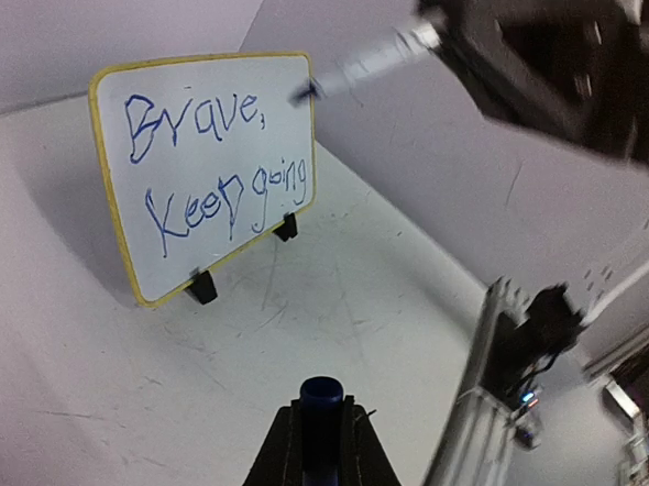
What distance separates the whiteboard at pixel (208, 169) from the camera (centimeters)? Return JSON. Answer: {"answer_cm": 33.6}
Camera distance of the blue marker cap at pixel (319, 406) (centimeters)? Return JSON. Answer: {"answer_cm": 8.9}
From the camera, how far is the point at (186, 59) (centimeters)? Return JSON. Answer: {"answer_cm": 27.8}
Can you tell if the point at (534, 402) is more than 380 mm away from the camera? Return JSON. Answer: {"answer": true}
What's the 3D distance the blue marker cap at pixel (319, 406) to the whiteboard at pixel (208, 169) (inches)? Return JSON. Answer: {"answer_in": 11.4}
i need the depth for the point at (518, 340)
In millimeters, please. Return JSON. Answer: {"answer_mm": 499}
